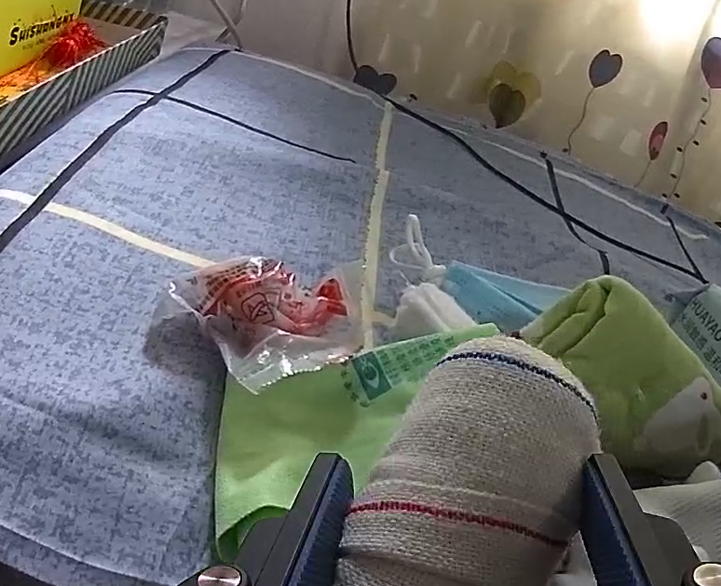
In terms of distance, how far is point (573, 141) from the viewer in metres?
0.605

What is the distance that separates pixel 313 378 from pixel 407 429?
87mm

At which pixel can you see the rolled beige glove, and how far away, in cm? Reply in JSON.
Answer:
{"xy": [472, 508], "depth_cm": 9.6}

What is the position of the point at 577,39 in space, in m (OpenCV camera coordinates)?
(0.218, -0.272, 0.532)

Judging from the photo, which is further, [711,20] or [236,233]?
[711,20]

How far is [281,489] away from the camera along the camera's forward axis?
0.155 m

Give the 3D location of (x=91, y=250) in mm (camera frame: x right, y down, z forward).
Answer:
(-114, -19, 223)

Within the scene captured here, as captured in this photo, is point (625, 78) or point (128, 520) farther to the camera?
point (625, 78)

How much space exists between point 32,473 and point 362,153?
0.329 metres

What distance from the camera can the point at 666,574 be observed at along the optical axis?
0.227ft

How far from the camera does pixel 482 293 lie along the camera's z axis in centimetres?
26.0

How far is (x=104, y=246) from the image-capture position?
22.8 cm

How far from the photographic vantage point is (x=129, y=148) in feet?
0.958

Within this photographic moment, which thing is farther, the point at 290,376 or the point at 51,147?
the point at 51,147

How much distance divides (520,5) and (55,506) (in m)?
0.575

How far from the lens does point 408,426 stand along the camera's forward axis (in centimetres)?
11.5

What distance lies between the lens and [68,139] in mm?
280

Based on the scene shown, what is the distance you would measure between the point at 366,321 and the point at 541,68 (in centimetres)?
43.5
